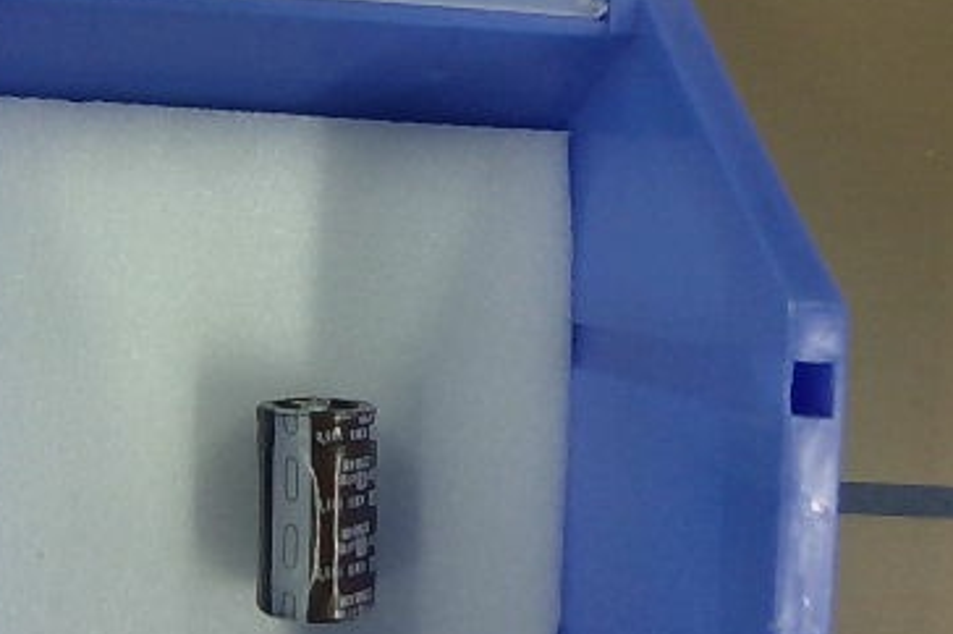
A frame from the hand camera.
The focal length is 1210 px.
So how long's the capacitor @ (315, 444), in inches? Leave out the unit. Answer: 2.2
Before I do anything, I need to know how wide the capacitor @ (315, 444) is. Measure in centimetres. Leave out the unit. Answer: 2.9
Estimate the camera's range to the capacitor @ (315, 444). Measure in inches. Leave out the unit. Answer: 11.8
